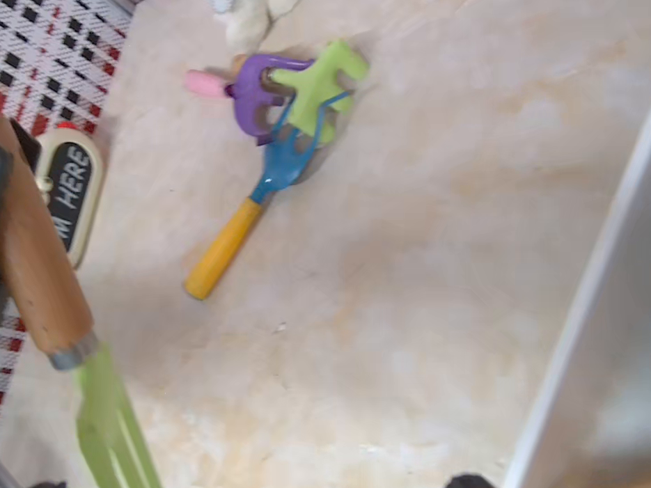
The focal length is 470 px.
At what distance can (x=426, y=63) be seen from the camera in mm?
378

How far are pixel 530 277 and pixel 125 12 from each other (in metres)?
0.832

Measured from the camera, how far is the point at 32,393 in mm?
572

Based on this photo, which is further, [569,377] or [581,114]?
[581,114]

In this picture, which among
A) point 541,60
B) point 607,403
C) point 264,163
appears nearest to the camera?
point 607,403

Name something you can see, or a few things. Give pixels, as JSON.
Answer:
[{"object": "plain white plastic storage box", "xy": [629, 273]}]

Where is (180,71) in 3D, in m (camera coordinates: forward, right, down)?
(0.610, -0.197, -0.217)

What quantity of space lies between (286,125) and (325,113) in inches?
1.41

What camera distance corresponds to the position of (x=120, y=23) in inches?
32.58

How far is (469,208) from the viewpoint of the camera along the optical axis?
0.319 m

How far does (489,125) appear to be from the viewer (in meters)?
0.330

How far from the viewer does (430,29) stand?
1.266 ft

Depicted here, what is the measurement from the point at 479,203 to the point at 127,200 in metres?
0.446

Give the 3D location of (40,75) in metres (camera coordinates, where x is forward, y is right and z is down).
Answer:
(0.715, -0.476, -0.263)

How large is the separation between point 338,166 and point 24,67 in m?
0.616

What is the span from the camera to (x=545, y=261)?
0.282 metres

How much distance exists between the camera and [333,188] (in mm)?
390

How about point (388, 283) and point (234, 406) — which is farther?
point (234, 406)
